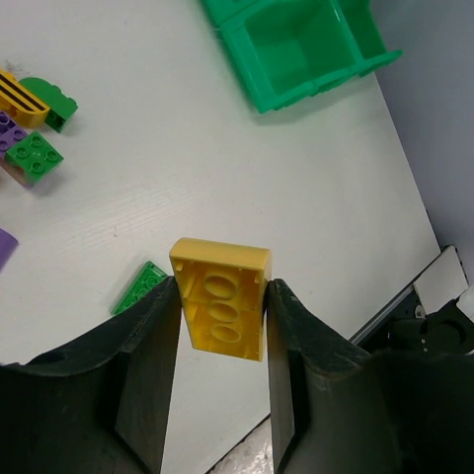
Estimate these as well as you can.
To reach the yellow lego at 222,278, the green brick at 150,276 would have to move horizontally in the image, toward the right.
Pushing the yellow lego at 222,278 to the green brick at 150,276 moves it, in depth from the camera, farther
